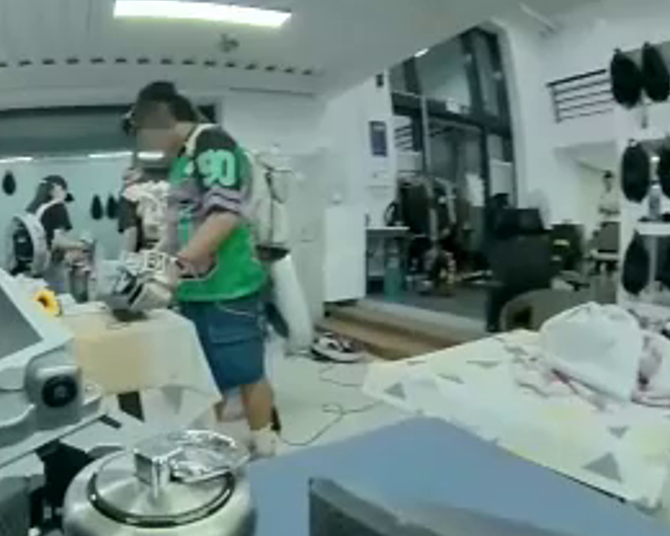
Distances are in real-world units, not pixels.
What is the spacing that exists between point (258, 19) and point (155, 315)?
7.255 feet

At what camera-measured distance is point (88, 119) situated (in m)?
3.352

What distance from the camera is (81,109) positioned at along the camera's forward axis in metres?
3.298

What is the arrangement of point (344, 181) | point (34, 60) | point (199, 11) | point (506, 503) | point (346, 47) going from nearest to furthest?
point (506, 503) → point (199, 11) → point (34, 60) → point (346, 47) → point (344, 181)

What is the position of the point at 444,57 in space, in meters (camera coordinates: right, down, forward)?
(1.752, -3.001, 5.740)

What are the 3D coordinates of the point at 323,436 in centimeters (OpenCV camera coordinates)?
(-2.0, 82.6, 188.6)

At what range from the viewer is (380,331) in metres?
3.305

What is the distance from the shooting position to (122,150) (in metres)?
3.574

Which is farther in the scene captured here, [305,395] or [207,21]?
[207,21]

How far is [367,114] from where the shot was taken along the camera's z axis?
4.832 metres

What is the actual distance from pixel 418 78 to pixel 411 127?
2.554 ft

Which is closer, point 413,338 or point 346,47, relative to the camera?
point 413,338

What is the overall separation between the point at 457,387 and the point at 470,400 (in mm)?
52

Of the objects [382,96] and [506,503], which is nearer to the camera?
[506,503]

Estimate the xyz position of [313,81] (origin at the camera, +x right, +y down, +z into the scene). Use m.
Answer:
(-0.143, -2.117, 4.383)

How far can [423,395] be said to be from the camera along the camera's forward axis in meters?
0.926

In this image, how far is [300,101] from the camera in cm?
435.4

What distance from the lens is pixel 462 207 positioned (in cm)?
563.3

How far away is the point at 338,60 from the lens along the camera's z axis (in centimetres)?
406.2

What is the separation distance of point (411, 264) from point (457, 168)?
1.690 metres

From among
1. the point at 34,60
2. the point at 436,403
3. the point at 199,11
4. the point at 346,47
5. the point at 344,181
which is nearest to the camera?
the point at 436,403

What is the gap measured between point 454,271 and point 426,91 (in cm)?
245.5

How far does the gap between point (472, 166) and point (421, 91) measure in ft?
4.264
